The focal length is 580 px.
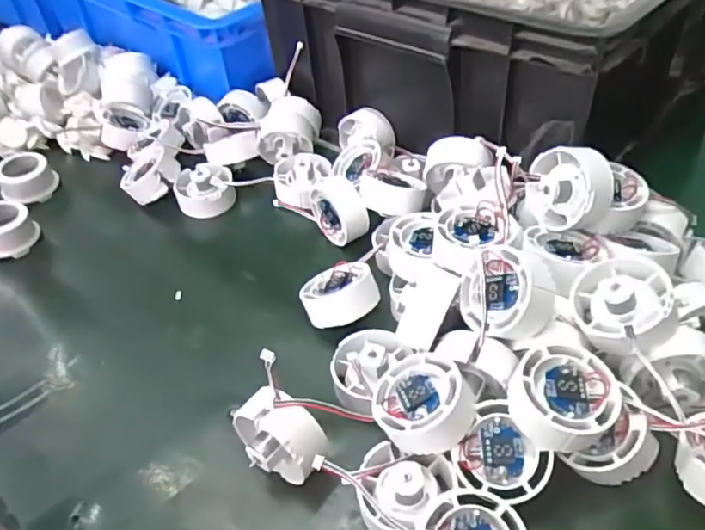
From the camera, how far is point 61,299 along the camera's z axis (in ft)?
1.55

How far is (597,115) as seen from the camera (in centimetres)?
51.2

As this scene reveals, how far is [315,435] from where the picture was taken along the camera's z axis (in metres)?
0.32

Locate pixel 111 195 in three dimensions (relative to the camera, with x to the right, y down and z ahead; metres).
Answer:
(-0.253, -0.073, 0.605)

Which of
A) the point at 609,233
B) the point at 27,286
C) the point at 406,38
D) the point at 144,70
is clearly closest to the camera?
the point at 609,233

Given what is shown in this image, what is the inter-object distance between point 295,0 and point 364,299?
0.973ft

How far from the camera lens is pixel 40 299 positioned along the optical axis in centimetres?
49.0

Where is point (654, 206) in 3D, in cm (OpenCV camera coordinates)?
(21.7, -4.2, 41.3)

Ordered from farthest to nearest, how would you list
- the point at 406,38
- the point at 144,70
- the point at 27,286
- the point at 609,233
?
1. the point at 144,70
2. the point at 27,286
3. the point at 406,38
4. the point at 609,233

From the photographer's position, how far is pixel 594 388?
1.030ft

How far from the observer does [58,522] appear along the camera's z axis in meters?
0.33

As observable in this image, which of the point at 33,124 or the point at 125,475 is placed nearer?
the point at 125,475

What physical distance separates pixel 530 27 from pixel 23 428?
1.415ft

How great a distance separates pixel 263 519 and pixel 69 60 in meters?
0.59

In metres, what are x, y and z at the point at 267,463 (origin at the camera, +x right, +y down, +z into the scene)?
(-0.048, 0.111, 0.324)

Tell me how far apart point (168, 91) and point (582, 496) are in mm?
573

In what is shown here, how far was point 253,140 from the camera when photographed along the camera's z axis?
56.9 centimetres

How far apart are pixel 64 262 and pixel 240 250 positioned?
161 millimetres

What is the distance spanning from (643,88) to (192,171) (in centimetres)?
41.6

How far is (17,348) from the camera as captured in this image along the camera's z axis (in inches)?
18.83

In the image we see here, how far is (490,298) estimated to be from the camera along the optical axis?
0.35m

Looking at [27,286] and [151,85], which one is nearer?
[27,286]
